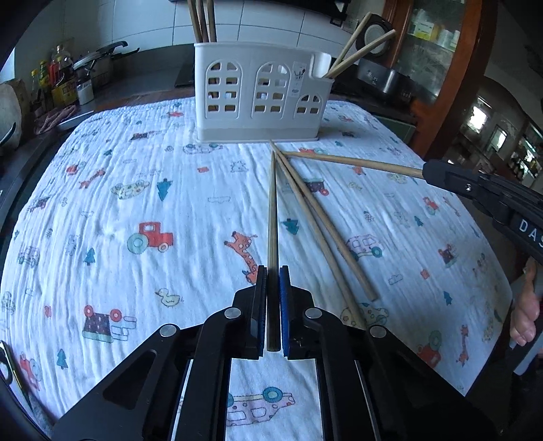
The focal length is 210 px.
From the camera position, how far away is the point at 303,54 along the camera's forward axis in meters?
0.198

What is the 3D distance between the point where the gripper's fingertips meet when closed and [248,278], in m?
0.034

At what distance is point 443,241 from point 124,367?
335 mm

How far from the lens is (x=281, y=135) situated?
293 mm

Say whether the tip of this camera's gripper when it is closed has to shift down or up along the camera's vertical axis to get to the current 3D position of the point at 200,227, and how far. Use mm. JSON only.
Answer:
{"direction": "up", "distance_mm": 28}

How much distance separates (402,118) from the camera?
0.793m

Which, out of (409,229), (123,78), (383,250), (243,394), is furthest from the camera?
(123,78)

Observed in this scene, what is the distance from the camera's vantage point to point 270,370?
114mm

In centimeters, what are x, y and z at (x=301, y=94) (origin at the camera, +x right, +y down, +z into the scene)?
(3.8, -17.0, 24.7)

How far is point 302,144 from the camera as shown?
0.304 meters

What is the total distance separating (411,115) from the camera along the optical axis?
82.9cm

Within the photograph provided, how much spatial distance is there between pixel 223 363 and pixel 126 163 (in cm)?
27.6

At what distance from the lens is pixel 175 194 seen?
198mm

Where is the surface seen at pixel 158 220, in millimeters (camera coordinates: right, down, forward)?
(-108, 1, 175)

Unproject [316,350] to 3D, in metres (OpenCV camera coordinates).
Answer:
(0.016, 0.051, 0.068)

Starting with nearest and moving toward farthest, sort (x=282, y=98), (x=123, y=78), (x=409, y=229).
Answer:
1. (x=409, y=229)
2. (x=282, y=98)
3. (x=123, y=78)

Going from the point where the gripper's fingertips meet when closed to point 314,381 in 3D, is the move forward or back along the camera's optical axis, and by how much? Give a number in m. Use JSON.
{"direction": "back", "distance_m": 0.020}

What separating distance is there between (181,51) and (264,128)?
902mm

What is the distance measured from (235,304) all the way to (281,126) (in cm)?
25.7

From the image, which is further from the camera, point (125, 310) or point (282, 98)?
point (282, 98)

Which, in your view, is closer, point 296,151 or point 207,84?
point 207,84

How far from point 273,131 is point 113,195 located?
0.748 feet

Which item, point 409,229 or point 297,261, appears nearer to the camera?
point 297,261

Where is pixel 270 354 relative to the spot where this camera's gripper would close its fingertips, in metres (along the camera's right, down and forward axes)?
(-0.002, 0.057, -0.009)

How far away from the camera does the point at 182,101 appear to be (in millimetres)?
373

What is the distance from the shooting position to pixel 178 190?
202 millimetres

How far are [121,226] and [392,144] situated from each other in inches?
19.82
